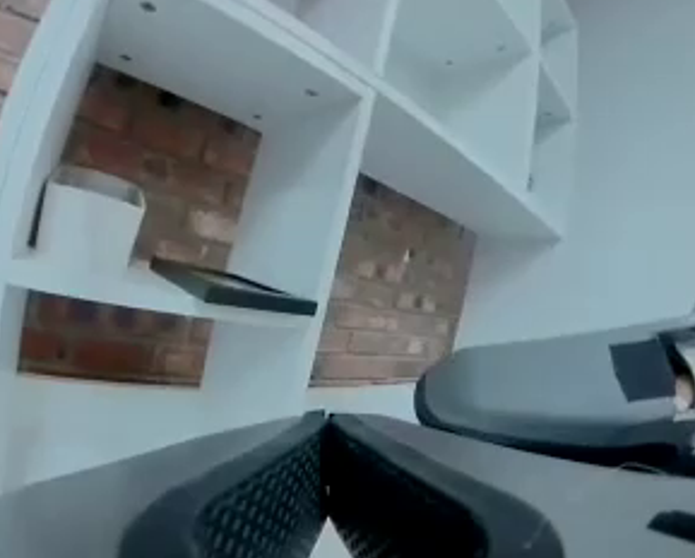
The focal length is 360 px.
lens-to-spot at pixel x=304, y=523 distance (millimeters) = 97
extra depth of the spot at pixel x=111, y=119 over the spot at pixel x=650, y=376 (millimeters) = 359
depth to the spot at pixel x=234, y=462 (millimeters) = 80
the spot at pixel x=583, y=482 range from camera (millimeters) = 70
more distant of the spot at pixel x=465, y=111 / the spot at pixel x=164, y=299 = spot at pixel x=465, y=111
dist the spot at pixel x=164, y=299 to the spot at pixel x=304, y=523 (millimeters) = 220
point-to-point distance the spot at pixel x=111, y=119–the spot at pixel x=465, y=111 (millimeters) = 712
distance from the spot at pixel x=583, y=482 to the spot at pixel x=650, y=376 (millimeters) = 46
